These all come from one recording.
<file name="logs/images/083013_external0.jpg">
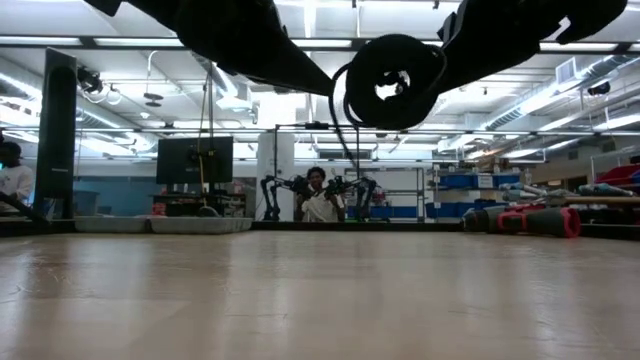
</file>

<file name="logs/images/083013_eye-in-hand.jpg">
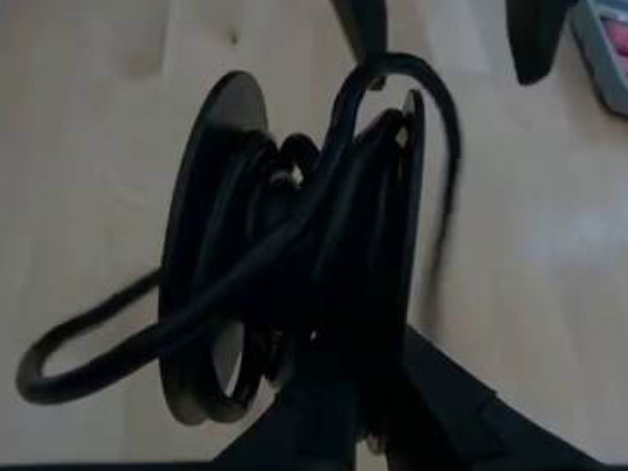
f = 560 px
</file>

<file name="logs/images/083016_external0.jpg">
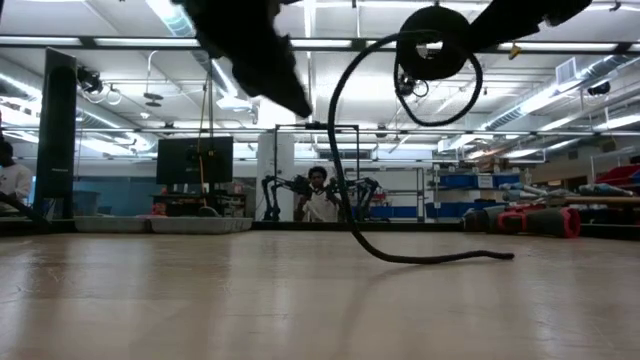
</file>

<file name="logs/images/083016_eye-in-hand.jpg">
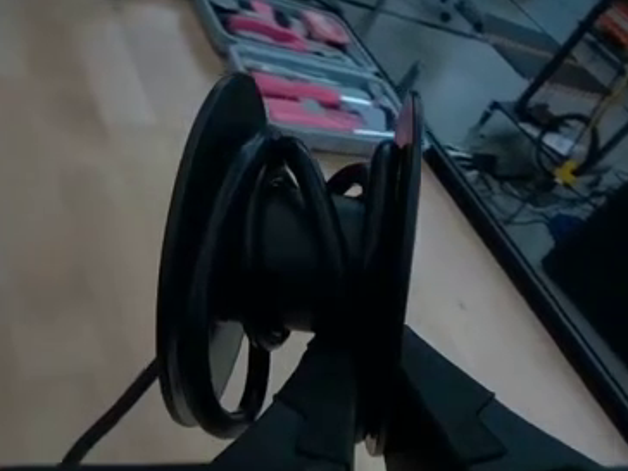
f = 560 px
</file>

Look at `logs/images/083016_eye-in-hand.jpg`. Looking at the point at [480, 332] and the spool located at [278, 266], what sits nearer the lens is the spool located at [278, 266].
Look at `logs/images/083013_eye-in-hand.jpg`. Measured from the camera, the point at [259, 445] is 6.0 cm away.
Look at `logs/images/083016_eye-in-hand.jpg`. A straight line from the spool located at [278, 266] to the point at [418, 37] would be 350.6 cm long.
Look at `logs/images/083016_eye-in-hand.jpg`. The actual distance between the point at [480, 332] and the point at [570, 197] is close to 230.9 cm.
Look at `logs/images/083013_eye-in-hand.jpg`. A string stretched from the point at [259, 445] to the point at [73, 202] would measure 21.3 cm.
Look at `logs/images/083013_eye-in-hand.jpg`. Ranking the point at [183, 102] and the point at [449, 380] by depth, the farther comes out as the point at [183, 102].
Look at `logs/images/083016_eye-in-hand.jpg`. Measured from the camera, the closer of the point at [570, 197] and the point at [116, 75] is the point at [116, 75].
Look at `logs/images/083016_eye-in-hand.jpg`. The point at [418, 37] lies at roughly 335.1 cm from the camera.
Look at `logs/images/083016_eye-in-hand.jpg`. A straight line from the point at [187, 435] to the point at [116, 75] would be 30.8 cm long.
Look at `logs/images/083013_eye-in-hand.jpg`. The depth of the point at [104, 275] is 23.1 cm.
